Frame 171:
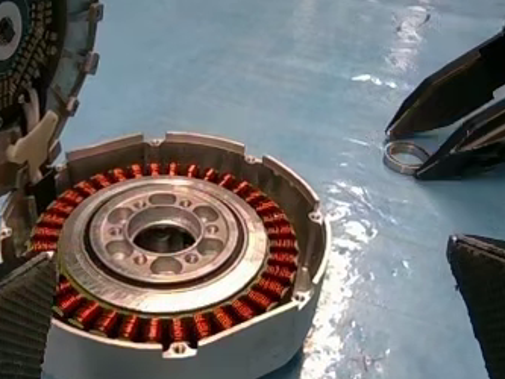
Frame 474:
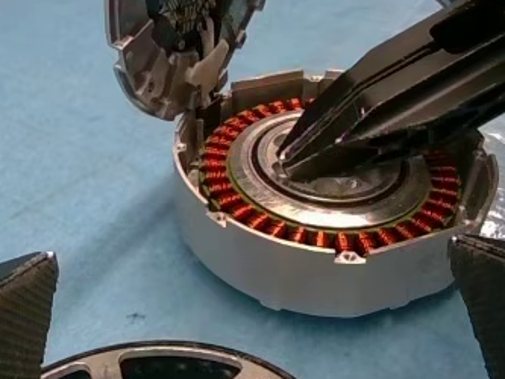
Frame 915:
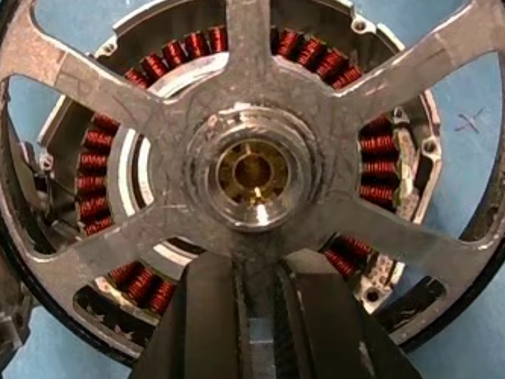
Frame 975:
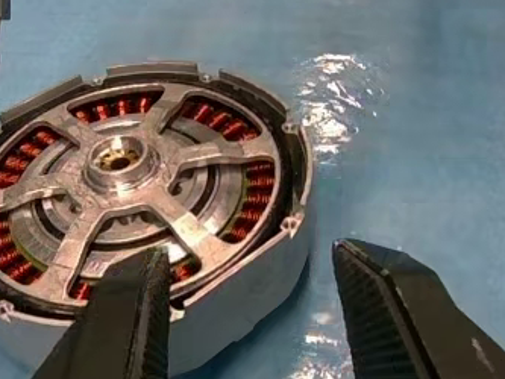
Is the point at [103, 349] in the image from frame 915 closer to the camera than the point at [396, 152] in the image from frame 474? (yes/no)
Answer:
yes
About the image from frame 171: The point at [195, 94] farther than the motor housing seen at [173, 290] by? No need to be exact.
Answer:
around 149 millimetres
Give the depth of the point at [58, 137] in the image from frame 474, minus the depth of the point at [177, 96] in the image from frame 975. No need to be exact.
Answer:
63 millimetres
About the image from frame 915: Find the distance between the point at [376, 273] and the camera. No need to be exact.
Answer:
around 125 millimetres
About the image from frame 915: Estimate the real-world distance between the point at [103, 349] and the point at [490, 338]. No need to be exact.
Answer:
around 97 millimetres
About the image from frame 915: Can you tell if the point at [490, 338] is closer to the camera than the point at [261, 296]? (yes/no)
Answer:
no
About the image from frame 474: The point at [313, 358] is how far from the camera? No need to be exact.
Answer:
around 161 millimetres
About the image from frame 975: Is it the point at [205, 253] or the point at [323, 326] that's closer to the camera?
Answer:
the point at [205, 253]
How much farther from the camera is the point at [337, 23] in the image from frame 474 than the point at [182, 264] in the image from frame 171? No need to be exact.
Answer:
175 millimetres
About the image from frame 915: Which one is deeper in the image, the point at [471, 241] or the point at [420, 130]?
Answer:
the point at [420, 130]
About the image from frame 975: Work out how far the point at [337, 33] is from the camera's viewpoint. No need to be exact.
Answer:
around 259 millimetres
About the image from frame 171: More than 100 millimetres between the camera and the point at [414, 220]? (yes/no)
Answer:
yes
